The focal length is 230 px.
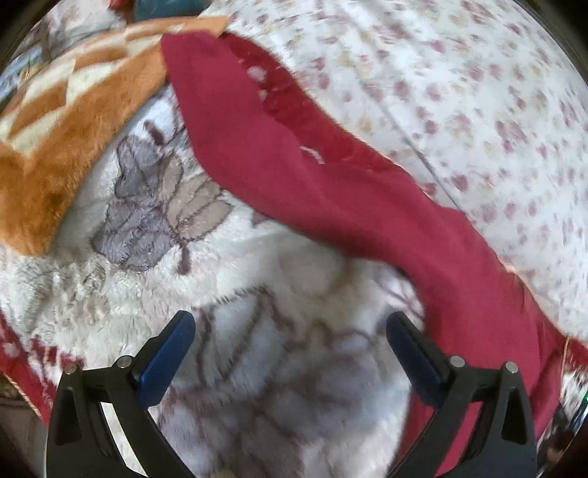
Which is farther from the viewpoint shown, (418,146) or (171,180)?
(418,146)

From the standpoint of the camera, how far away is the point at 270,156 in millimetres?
200

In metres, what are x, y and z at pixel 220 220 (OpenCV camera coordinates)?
(-0.057, -0.021, 0.177)

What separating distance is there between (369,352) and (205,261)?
128 millimetres

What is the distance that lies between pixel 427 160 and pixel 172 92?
13.47 inches

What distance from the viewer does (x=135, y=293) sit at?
0.424 ft

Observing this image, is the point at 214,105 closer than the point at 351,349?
No

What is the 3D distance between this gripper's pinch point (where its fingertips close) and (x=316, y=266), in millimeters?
45

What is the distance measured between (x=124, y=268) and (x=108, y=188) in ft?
0.209

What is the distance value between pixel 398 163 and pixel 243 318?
0.311 metres

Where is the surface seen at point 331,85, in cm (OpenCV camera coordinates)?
(6.3, -24.8, 28.0)

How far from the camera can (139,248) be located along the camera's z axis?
148mm

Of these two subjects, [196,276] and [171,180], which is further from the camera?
[171,180]

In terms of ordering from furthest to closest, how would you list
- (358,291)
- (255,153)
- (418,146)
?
(418,146) → (255,153) → (358,291)

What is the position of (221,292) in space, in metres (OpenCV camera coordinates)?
(-0.045, 0.030, 0.141)

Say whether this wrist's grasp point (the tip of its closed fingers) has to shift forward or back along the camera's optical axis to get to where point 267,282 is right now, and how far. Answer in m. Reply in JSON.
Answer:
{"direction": "forward", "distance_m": 0.021}

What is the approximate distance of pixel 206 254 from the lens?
155mm

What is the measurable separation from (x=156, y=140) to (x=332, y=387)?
0.725 feet

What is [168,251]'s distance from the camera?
151 millimetres

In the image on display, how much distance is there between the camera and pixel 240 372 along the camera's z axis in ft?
0.368

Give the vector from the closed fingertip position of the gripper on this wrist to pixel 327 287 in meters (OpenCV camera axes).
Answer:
(0.026, -0.006, 0.025)

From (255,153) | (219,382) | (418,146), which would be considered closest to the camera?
(219,382)

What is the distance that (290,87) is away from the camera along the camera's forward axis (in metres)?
0.260

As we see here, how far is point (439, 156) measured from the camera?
0.266 m

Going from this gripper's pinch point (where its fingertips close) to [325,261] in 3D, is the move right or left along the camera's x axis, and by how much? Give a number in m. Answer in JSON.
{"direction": "right", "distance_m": 0.026}

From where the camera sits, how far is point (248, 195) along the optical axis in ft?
0.589

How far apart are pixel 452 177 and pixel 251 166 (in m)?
0.297
